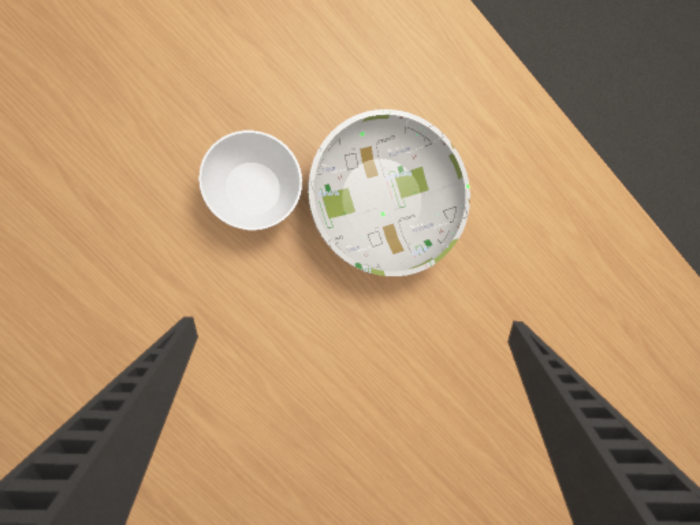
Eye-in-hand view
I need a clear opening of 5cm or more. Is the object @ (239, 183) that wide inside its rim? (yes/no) Yes.
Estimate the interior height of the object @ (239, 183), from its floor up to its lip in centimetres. 3
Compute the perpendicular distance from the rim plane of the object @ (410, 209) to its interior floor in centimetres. 3
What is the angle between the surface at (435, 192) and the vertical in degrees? 61
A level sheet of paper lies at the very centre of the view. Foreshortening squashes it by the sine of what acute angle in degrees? 78
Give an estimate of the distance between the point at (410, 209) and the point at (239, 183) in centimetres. 17
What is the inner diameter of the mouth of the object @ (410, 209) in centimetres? 15
